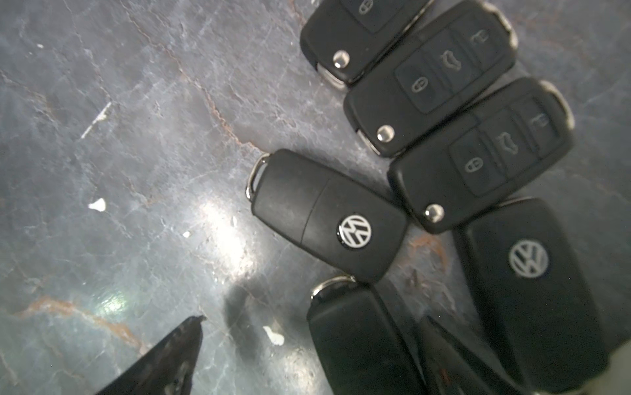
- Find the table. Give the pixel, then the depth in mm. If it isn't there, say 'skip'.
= (136, 154), 119 millimetres
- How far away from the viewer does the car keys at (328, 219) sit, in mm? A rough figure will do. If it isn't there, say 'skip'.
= 87
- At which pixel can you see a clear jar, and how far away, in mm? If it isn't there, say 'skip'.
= skip
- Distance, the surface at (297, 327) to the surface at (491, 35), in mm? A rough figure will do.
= 137
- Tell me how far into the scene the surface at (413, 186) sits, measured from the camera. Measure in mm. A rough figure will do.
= 83
